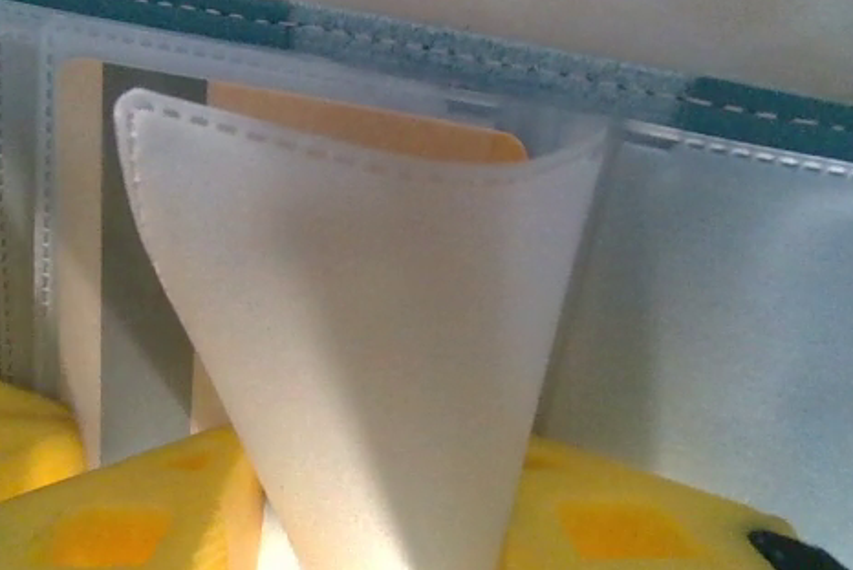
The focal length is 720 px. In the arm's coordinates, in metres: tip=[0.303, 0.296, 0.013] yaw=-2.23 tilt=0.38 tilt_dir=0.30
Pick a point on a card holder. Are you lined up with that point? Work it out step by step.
Card holder: at (749, 352)
Spot straight below the gripper: (365, 458)
Gap right in the picture ≈ 0.044 m
Gap up in the picture ≈ 0.020 m
Picture right, in the arm's axes = (cos(yaw), sin(yaw)) = (cos(-2.23), sin(-2.23)) = (-0.612, -0.790)
Picture up, in the arm's axes = (-sin(yaw), cos(yaw)) = (0.790, -0.612)
Move = gap right · picture right + gap up · picture up = 0.044 · (-0.612, -0.790) + 0.020 · (0.790, -0.612) = (-0.011, -0.047) m
New position = tip + move = (0.303, 0.296) + (-0.011, -0.047) = (0.292, 0.249) m
Length of the move = √((-0.011)² + (-0.047)²) = 0.048 m
Lined up (within 0.02 m)? 0.048 ≥ 0.02, so no
